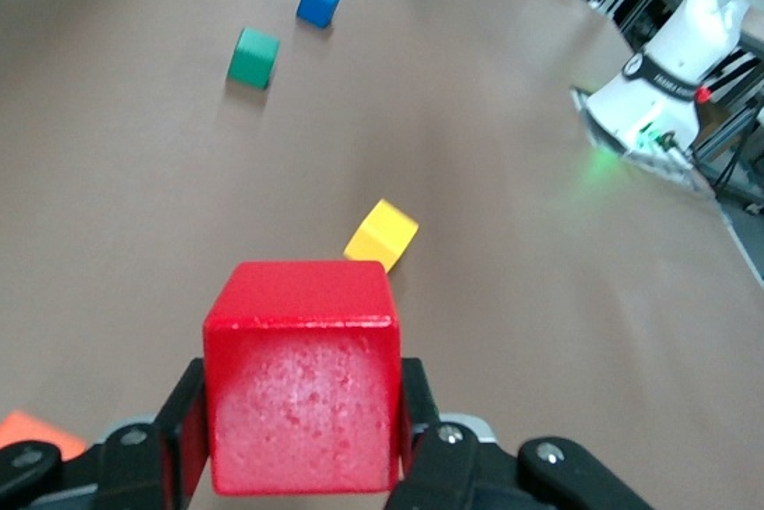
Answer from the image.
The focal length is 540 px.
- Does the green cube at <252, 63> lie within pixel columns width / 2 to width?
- No
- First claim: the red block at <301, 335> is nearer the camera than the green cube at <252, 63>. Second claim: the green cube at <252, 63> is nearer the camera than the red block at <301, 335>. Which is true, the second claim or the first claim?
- The first claim
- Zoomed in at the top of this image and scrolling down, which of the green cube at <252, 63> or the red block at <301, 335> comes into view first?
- The green cube
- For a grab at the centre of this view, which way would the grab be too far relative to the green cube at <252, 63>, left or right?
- Right
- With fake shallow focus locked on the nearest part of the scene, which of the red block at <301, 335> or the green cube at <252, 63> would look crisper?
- The red block
